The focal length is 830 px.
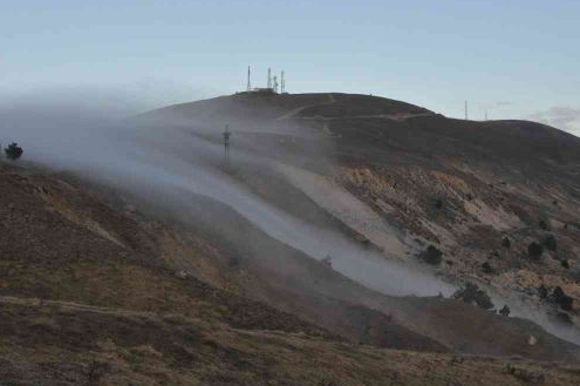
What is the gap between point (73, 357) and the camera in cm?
2119

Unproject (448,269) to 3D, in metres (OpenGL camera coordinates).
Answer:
(11.82, -5.70, -61.77)

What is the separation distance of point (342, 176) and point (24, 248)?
4363 centimetres

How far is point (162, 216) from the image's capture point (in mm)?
47368

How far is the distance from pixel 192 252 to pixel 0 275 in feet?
44.4

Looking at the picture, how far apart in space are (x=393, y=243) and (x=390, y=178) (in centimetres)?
1398

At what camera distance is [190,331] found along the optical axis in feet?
85.1

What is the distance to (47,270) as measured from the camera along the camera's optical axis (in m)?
31.4

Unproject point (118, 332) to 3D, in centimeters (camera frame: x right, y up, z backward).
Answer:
(-474, -388, -2390)

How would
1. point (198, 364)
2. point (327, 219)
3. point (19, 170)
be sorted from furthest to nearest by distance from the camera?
point (327, 219), point (19, 170), point (198, 364)

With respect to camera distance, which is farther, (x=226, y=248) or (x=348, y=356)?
(x=226, y=248)

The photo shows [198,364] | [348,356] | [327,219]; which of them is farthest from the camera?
[327,219]

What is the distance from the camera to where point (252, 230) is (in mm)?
51222

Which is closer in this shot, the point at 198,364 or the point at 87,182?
the point at 198,364

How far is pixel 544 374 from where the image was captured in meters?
31.3

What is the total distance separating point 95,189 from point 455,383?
2786cm

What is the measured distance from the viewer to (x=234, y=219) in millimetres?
51640

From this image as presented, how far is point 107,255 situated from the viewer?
33570 millimetres

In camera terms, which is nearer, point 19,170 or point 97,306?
point 97,306

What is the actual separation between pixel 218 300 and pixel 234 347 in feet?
22.8

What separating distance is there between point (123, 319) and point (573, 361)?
85.5 feet

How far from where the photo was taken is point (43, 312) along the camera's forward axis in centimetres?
2421

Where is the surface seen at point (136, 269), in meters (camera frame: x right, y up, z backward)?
(-5.87, -2.92, -32.82)
